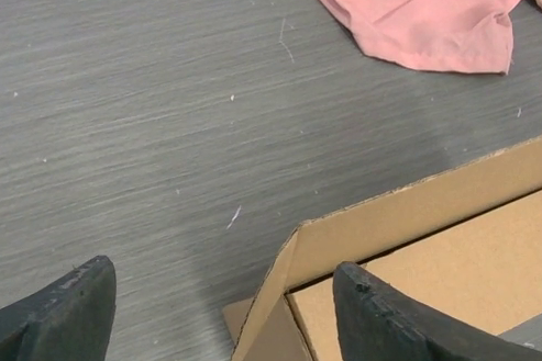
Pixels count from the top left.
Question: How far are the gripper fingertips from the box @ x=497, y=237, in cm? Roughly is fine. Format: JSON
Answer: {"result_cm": 18}

